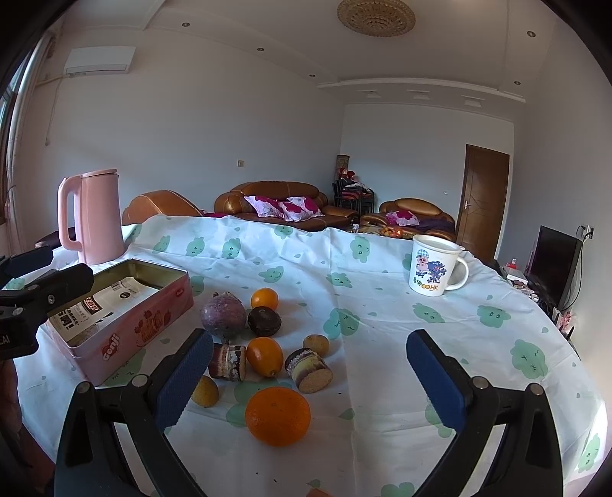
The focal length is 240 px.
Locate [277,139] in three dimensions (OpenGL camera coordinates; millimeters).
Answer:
(-487, 1902, -3221)

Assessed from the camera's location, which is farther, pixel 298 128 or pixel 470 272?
pixel 298 128

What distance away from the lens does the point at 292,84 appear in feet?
9.951

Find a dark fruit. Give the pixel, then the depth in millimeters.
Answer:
(265,321), 257 millimeters

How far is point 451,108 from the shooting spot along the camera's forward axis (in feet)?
9.998

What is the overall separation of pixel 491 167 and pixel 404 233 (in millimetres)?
2686

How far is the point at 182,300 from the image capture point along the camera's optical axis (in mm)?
276

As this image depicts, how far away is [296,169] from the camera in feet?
12.206

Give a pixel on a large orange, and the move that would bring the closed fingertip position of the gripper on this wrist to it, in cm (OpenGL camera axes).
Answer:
(277, 416), offset (-2.2, -6.4, -0.1)

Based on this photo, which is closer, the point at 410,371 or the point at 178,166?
the point at 410,371

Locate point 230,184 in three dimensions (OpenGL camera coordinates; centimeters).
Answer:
(-102.5, 103.2, -284.5)

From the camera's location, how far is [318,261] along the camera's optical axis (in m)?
0.489

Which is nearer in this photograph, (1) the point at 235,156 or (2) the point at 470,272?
(2) the point at 470,272

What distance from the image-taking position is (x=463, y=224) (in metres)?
3.518

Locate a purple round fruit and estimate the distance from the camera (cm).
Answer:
(224, 314), 22.7 cm

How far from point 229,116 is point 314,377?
3210 millimetres

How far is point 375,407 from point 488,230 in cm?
446.0

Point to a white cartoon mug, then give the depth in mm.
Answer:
[436,266], 368 mm

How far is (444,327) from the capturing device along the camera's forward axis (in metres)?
0.294

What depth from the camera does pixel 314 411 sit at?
0.168 metres

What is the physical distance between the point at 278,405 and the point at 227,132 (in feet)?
10.343

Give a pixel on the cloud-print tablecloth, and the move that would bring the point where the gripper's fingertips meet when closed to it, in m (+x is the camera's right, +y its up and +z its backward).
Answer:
(375,306), offset (0.100, -0.029, -0.216)
